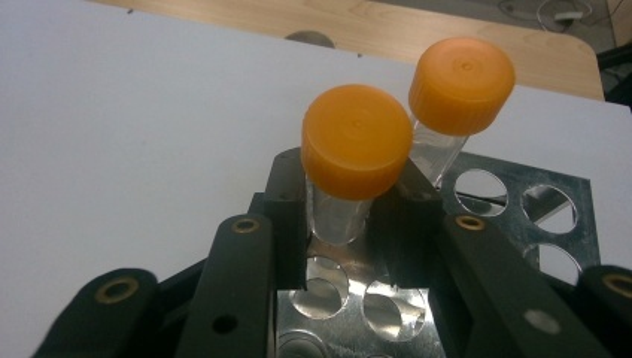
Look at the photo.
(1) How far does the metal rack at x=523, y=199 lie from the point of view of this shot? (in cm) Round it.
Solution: I'd say 11cm.
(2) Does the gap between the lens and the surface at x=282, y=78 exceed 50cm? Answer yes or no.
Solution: no
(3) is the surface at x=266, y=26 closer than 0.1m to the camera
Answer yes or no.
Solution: no
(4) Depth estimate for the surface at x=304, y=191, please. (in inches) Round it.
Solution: It's 3in away.
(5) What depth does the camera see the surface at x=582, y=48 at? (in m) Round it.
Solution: It's 0.29m away.
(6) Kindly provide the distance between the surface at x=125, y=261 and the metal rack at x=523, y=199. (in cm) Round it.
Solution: ~19cm
